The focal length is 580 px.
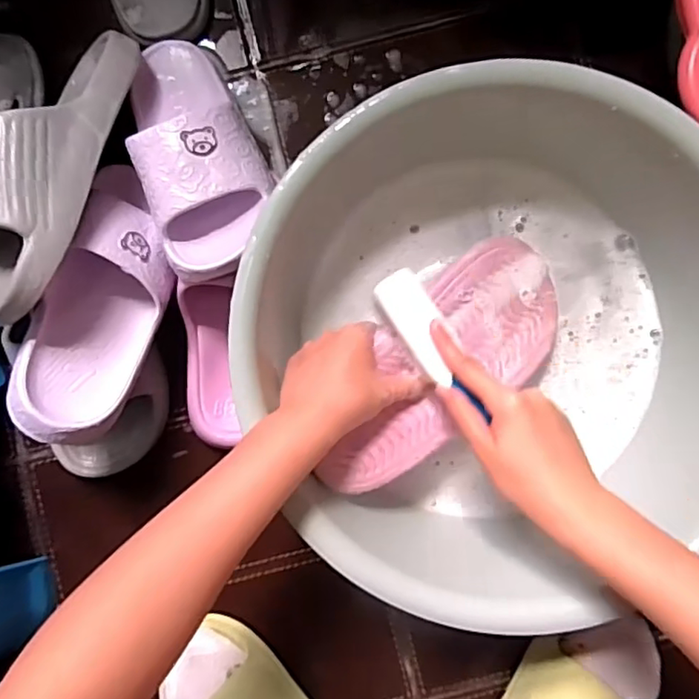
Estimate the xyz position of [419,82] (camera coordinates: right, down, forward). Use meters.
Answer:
(0.049, -0.187, 0.393)

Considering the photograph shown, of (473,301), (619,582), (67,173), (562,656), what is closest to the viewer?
(619,582)

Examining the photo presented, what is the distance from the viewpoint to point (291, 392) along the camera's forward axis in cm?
42.5

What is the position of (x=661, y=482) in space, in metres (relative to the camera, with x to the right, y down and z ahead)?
(0.266, 0.111, 0.515)

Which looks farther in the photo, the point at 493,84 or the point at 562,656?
the point at 562,656

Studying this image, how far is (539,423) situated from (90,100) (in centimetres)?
41.1

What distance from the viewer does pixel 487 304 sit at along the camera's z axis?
48.6cm

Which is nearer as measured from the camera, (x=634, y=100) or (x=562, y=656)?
(x=634, y=100)

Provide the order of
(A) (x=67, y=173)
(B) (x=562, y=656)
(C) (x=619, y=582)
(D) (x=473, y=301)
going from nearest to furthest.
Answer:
(C) (x=619, y=582) → (A) (x=67, y=173) → (D) (x=473, y=301) → (B) (x=562, y=656)

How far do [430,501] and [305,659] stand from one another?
203 mm

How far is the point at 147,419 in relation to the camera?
1.743ft

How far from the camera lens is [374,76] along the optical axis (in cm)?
54.1

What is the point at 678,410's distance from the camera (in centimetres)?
50.6

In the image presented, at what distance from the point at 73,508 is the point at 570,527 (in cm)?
46.0

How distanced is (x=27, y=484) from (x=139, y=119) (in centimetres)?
35.5

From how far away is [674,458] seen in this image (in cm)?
51.1

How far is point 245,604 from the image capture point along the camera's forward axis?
558 millimetres

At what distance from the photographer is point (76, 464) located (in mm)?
535

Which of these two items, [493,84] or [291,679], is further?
[291,679]

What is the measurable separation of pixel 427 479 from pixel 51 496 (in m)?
0.359

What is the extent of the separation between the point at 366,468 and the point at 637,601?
189 millimetres

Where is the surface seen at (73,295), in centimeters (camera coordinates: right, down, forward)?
(-22.1, -4.5, 46.3)

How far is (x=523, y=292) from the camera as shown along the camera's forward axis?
1.631 ft
